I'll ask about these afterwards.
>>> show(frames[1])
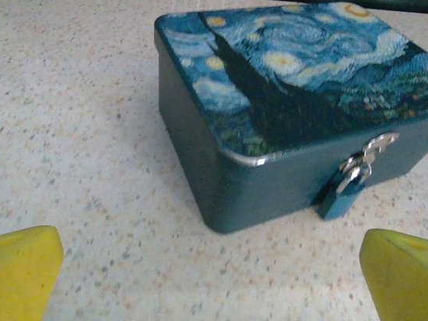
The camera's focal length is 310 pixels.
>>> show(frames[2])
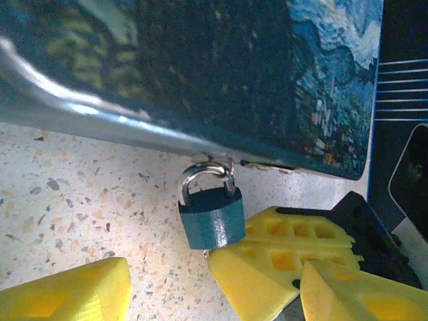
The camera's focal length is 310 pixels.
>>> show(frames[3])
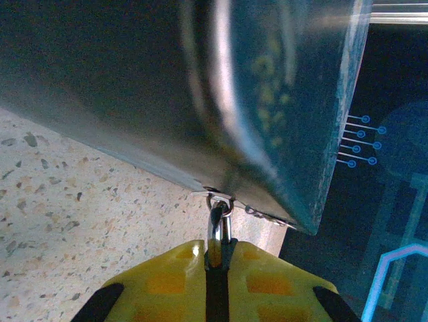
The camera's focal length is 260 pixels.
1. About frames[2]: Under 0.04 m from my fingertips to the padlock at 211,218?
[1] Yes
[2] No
[1]
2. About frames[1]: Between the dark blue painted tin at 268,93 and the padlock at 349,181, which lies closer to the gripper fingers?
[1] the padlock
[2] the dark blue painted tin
[2]
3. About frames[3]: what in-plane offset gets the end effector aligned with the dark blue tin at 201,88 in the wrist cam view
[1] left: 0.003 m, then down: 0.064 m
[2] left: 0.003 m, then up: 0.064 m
[2]
